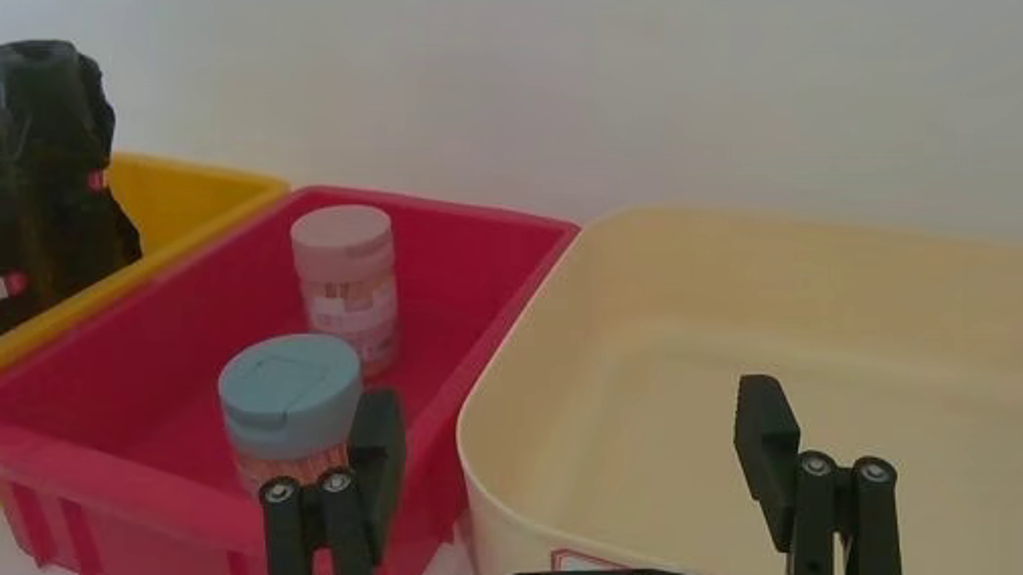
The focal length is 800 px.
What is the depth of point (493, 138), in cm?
52.4
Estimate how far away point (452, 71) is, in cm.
51.1
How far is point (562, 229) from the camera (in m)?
0.429
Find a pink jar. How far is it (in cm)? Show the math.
Location: (343, 243)
Edges: (304, 298), (394, 284)
Span in the image = √((394 - 304)² + (298 - 284)²) = 91 px
Real span ≈ 4.5 cm
Distance = focal length · real span / span in the image = 800 · 4.5 / 91 = 39.6 cm
